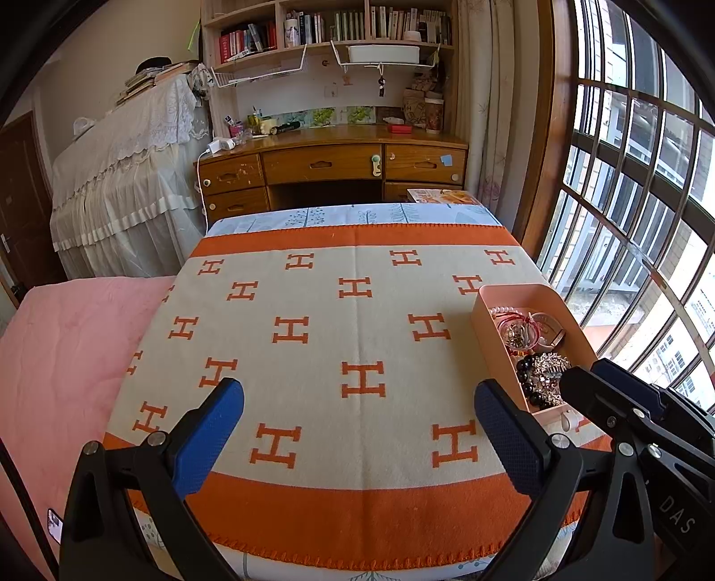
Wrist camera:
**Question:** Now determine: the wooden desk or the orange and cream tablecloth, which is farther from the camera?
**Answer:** the wooden desk

